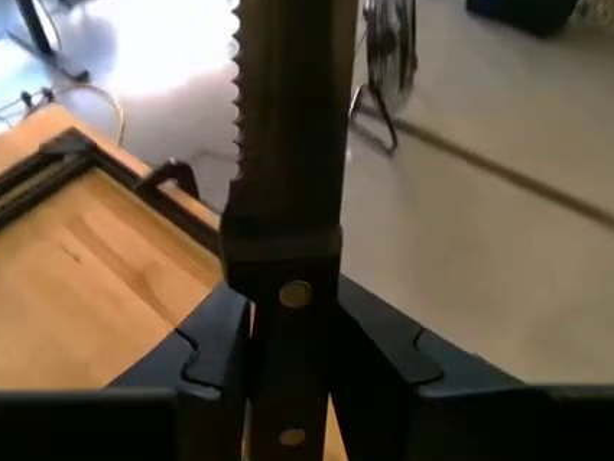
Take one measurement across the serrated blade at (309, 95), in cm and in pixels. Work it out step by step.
Physical span ≈ 1.8 cm
Edges: (238, 92), (349, 98)
Span in the image = √((349 - 238)² + (98 - 92)²) = 111 px
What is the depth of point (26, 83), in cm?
231.6
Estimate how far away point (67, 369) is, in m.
0.472
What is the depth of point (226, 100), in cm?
211.7
